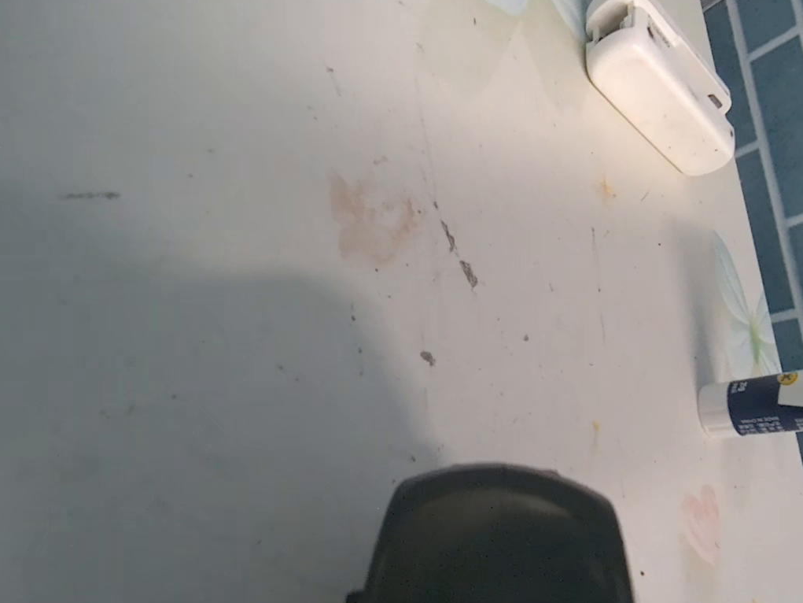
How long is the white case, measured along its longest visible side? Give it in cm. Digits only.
10.7
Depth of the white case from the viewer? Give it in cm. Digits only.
23.8
